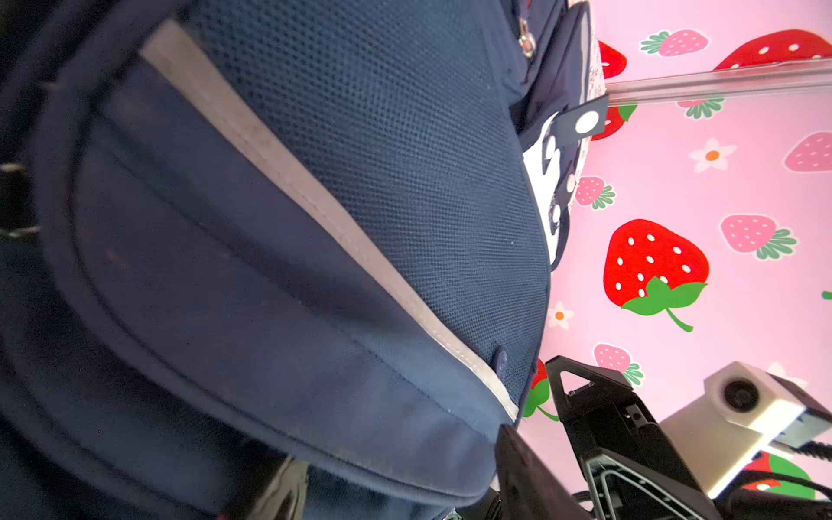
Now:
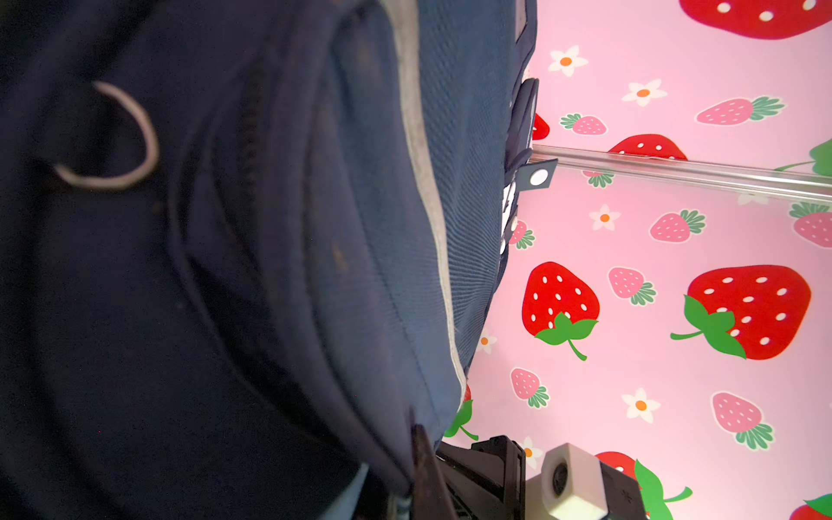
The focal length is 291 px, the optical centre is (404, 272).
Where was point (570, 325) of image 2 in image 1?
[668, 291]
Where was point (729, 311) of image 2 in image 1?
out of view
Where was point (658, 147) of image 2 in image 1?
[793, 47]
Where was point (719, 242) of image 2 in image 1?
out of view
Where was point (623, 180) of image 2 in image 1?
[739, 102]
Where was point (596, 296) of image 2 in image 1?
[704, 253]
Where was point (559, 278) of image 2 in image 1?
[651, 238]
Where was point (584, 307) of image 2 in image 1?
[687, 268]
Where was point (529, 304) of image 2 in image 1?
[612, 271]
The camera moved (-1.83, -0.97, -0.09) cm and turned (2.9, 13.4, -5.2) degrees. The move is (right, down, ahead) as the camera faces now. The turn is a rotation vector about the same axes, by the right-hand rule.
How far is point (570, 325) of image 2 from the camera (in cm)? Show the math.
Same point in image 1: (668, 291)
Lens distortion: small
With the camera's turn undone = (668, 291) rotated by (-2.9, -13.4, 5.2) degrees = (562, 319)
Shift in x = 562 − 570 = -8 px, too small to triangulate
Depth ≈ 69.2 cm
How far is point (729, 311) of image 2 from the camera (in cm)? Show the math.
Same point in image 1: out of view, so can't triangulate
Depth ≈ 57.9 cm
